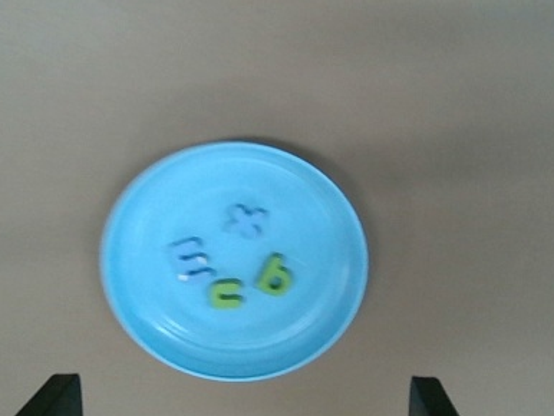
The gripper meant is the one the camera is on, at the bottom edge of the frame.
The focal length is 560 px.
[request] Please report the left/right offset of the blue plate located at x=148, y=307 from the gripper.
[reply] 9.6 cm left, approximately.
[request] Does the TCP fall short of the blue plate located at x=148, y=307 after 50 cm along its heading?
[reply] Nope
